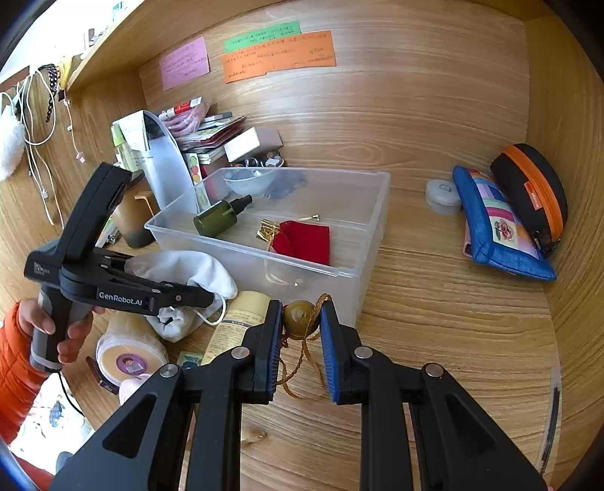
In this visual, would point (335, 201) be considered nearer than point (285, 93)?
Yes

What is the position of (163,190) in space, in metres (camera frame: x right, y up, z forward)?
(-0.272, 0.123, 0.405)

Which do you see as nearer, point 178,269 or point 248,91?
point 178,269

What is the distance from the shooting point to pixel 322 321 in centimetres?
10.7

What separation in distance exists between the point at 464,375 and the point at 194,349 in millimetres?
244

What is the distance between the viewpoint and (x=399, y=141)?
313 mm

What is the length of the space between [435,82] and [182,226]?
42.0 cm

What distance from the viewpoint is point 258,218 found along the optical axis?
1.131 feet

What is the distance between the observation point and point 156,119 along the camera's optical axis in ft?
0.881

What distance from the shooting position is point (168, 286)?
0.172 m

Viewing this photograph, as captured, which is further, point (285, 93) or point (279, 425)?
point (285, 93)

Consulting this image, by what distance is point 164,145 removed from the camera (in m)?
0.321

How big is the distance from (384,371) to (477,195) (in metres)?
0.263

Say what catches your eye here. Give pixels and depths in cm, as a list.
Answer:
- wooden desk (453, 332): 16.8 cm
- olive bead charm (299, 318): 11.3 cm

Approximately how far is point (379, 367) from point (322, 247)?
196mm

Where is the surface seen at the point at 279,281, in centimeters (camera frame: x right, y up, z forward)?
(-1.5, -2.4, 18.5)

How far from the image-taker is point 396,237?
0.904ft

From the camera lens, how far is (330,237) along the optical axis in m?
0.287
